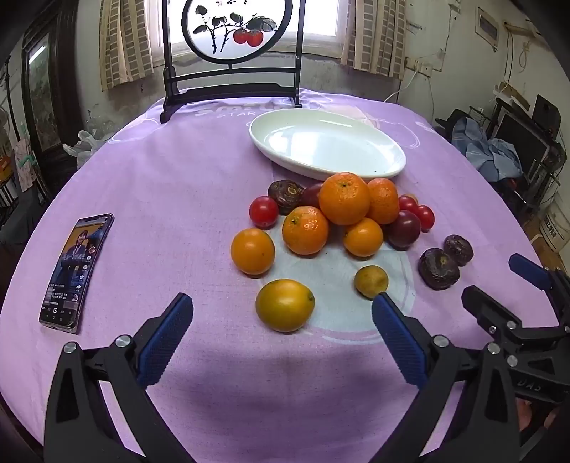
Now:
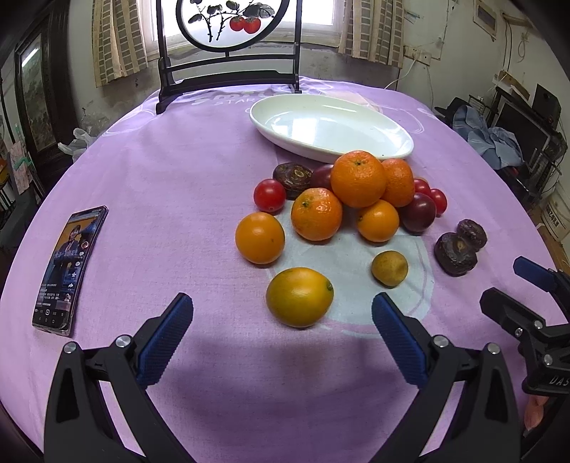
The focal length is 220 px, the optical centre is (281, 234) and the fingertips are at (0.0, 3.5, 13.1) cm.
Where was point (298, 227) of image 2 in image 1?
[287, 242]
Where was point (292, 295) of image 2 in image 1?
[277, 303]
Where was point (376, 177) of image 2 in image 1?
[360, 197]
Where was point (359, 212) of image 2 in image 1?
[345, 229]
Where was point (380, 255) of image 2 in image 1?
[362, 269]
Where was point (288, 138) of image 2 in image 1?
[283, 156]
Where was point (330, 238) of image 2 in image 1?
[317, 253]
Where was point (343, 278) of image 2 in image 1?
[327, 289]
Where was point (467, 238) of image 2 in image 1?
[451, 254]
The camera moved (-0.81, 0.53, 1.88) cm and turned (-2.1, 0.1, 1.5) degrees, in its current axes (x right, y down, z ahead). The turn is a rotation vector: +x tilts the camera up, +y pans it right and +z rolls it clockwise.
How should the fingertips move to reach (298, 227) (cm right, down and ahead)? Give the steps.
Match in image 1: (287, 242)
Lens distortion: small
Corrected for the turn = (287, 242) rotated by (2.1, -0.1, -1.5) degrees = (287, 234)
Parallax in x = 287 - 298 = -11 px
Pixels from centre = 287 - 281 = 6 px
Depth = (focal length · move right - pixels from centre · move ahead) / parallax = (220 · (-0.81) - 6 · 1.88) / (-11) = (-178.2 - 11.28) / (-11) = -189.48 / (-11) = 17.2 cm
Right of the camera = (x - centre x) · depth / focal length = (298 - 281) · 17.2 / 220 = 1.3 cm
Down from the camera = (y - centre y) · depth / focal length = (227 - 234) · 17.2 / 220 = -0.5 cm
From the fingertips = (right, down, depth) - fingertips = (1.3, -0.5, 17.2) - (0.0, 3.5, 13.1) = (1.3, -4.0, 4.1) cm
If I closed now, would that point be between the fingertips? no
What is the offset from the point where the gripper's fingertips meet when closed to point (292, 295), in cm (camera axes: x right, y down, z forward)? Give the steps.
Match in image 1: (277, 303)
Lens distortion: small
Corrected for the turn = (277, 303) rotated by (2.1, -0.1, -1.5) degrees = (278, 294)
Parallax in x = 278 - 292 = -14 px
Pixels from centre = 278 - 281 = -3 px
Depth = (focal length · move right - pixels from centre · move ahead) / parallax = (220 · (-0.81) - (-3) · 1.88) / (-14) = (-178.2 - (-5.64)) / (-14) = -172.56 / (-14) = 12.3 cm
Right of the camera = (x - centre x) · depth / focal length = (292 - 281) · 12.3 / 220 = 0.6 cm
Down from the camera = (y - centre y) · depth / focal length = (295 - 234) · 12.3 / 220 = 3.4 cm
From the fingertips = (right, down, depth) - fingertips = (0.6, 3.4, 12.3) - (0.0, 3.5, 13.1) = (0.6, -0.1, -0.8) cm
If I closed now, would that point be between the fingertips? yes
